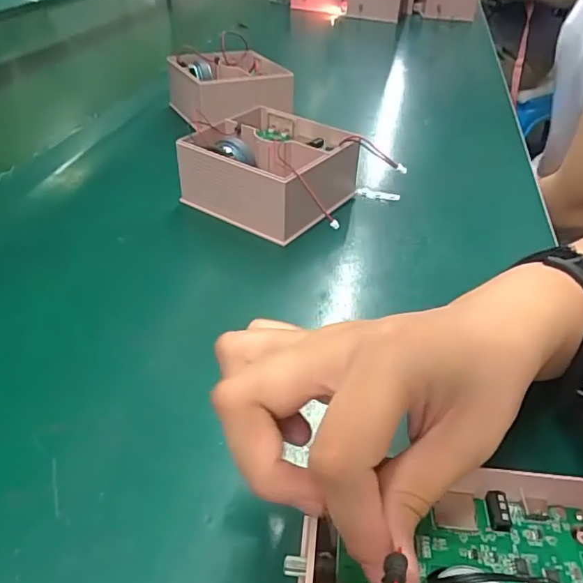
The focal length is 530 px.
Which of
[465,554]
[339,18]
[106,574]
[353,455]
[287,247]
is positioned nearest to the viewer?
[353,455]

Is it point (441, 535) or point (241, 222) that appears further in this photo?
point (241, 222)

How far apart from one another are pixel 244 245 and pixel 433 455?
0.821 feet

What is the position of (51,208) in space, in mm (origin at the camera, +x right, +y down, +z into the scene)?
(-183, -63, 409)

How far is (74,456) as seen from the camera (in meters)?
0.232

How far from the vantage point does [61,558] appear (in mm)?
196

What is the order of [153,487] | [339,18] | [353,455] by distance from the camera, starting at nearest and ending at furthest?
[353,455] → [153,487] → [339,18]

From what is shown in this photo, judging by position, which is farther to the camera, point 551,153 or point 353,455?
point 551,153

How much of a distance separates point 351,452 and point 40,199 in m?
0.374

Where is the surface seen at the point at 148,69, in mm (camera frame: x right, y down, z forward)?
(-338, -527, 1282)

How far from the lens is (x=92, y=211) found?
1.352ft

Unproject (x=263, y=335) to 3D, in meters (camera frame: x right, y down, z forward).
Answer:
(-0.009, 0.015, 0.177)

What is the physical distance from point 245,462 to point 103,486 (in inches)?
4.02

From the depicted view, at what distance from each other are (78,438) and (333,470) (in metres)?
0.154

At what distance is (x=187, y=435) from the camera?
0.799 ft

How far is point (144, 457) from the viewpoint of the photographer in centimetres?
23.4

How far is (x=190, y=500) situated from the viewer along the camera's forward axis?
0.711 feet

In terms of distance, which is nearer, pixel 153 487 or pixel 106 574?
pixel 106 574

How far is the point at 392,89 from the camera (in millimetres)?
977

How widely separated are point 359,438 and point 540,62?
1606 millimetres

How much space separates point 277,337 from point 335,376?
27mm

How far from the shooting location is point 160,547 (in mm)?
200

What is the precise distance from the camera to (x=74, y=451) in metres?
0.235
